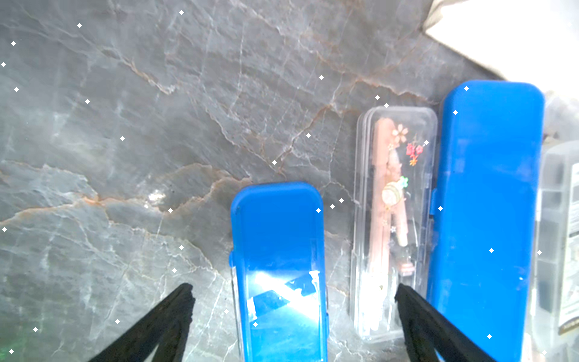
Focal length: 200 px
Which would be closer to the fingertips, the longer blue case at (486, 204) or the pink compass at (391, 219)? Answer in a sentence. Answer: The closer one is the pink compass.
